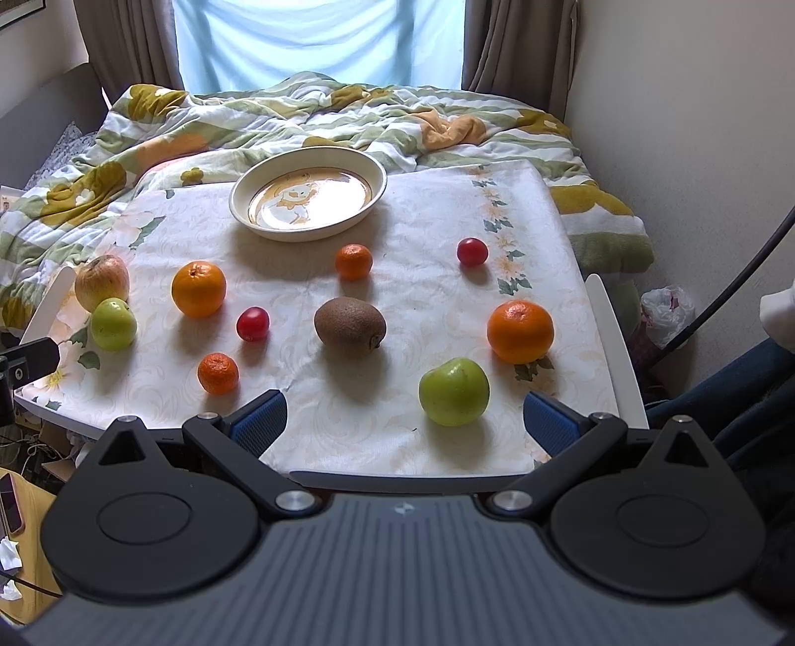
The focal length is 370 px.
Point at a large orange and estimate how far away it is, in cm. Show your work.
Location: (520, 330)
Endpoints: (520, 299), (520, 363)
Apparent span = 363 - 299 = 64 px
True span ≈ 5.3 cm
Depth = focal length × true span / apparent span = 370 × 5.3 / 64 = 30.6 cm
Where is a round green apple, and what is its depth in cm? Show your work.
Location: (453, 391)
Endpoints: (424, 409), (486, 377)
Apparent span = √((486 - 424)² + (409 - 377)²) = 70 px
True span ≈ 5.0 cm
Depth = focal length × true span / apparent span = 370 × 5.0 / 70 = 26.4 cm
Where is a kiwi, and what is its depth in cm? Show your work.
Location: (349, 326)
Endpoints: (316, 310), (382, 340)
Apparent span = √((382 - 316)² + (340 - 310)²) = 72 px
True span ≈ 6.0 cm
Depth = focal length × true span / apparent span = 370 × 6.0 / 72 = 30.8 cm
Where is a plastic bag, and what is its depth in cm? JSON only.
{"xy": [669, 310], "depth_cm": 67.4}
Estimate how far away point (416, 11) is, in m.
1.166
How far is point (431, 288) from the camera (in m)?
0.361
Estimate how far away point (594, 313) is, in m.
0.328
